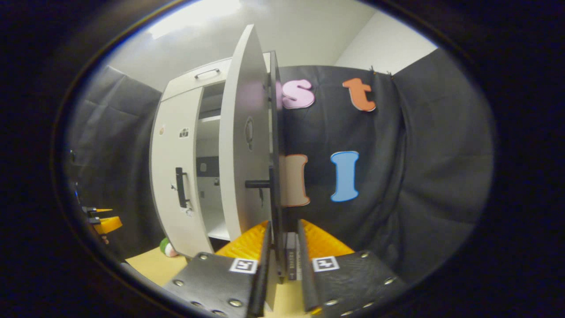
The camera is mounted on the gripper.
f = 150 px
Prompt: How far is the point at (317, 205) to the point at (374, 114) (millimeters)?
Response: 700 mm.

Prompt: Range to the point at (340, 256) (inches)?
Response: 2.5 in.

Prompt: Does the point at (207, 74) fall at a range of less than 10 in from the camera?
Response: No.

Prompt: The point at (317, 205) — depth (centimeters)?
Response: 75.7 cm.

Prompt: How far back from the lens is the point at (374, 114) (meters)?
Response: 0.671 m.

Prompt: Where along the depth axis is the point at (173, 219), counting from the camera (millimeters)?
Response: 389 mm.

